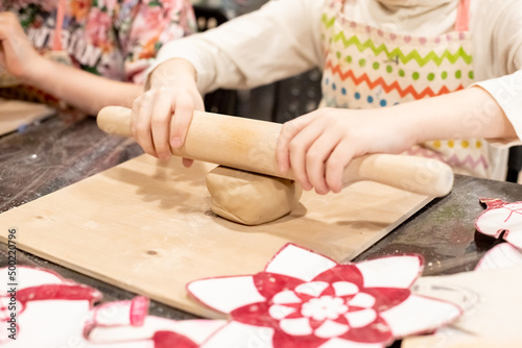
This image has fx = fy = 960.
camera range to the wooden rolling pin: 100.8 centimetres
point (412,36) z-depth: 125.0 centimetres
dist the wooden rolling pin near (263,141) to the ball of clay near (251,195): 5.9 centimetres
